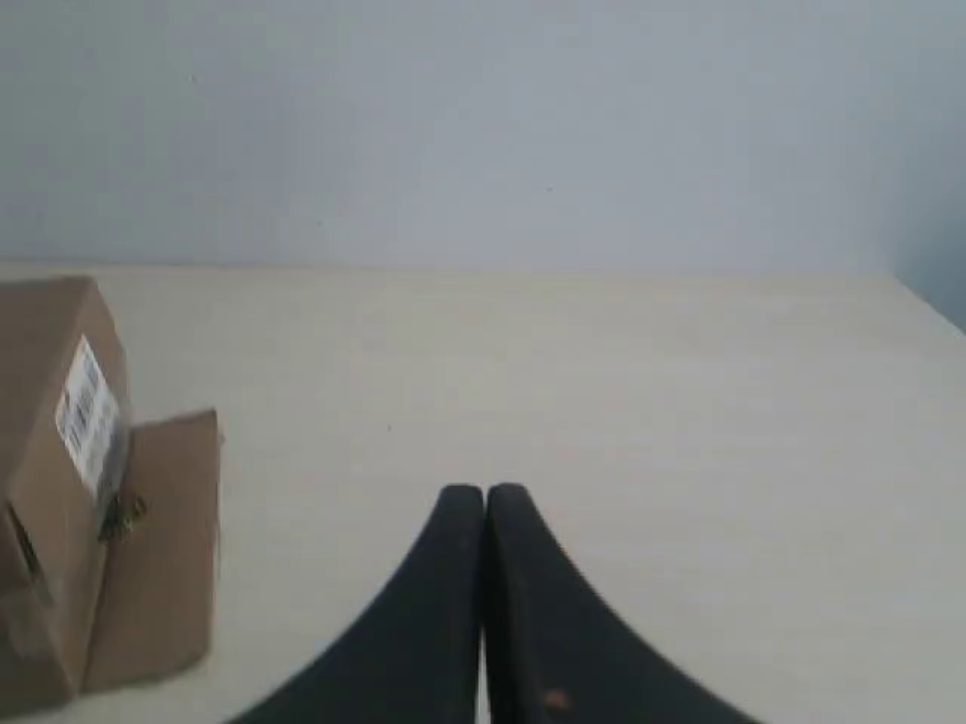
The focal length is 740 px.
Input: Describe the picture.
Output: A brown cardboard box with a white label sits at the left of a pale, mostly empty surface, with dark gripper fingers at the bottom and a plain light wall behind.
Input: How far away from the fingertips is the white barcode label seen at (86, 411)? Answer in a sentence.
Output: It measures 29.5 cm.
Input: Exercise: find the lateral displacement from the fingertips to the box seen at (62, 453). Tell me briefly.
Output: Close to 17.3 cm left.
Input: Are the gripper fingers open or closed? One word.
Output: Closed
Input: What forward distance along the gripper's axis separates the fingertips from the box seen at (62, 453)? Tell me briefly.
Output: 17.6 cm from the fingertips.
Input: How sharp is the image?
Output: Slightly blurry
